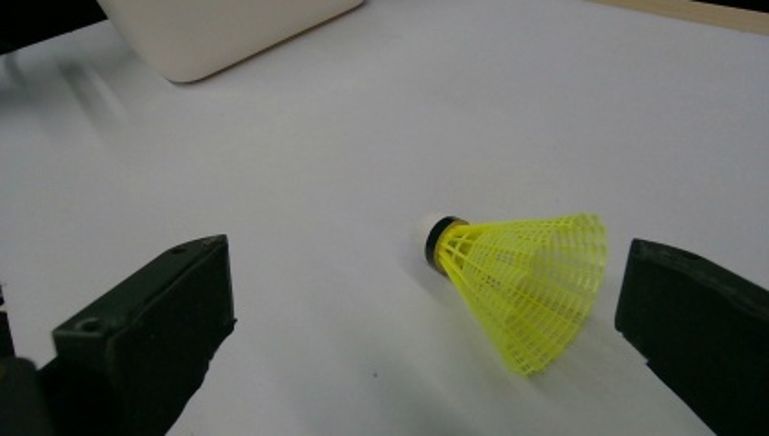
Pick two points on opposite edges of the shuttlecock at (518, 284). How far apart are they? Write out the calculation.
Real size ≈ 6.1 cm
Edge pixels: (516, 221), (523, 375)
Size in the image = √((523 − 516)² + (375 − 221)²) = 154 px
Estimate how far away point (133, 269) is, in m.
0.225
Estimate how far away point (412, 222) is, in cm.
21.6
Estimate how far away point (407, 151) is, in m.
0.257
